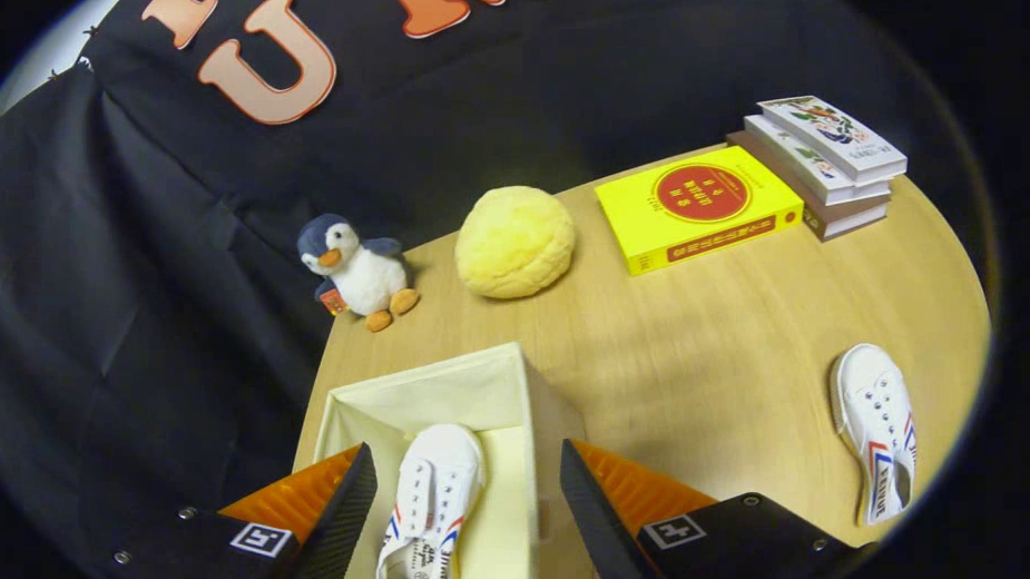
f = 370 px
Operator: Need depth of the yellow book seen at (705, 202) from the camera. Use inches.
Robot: It's roughly 15 inches from the lens.
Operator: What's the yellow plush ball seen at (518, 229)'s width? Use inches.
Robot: 6 inches
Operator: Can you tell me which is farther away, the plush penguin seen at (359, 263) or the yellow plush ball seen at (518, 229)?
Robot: I'd go with the plush penguin.
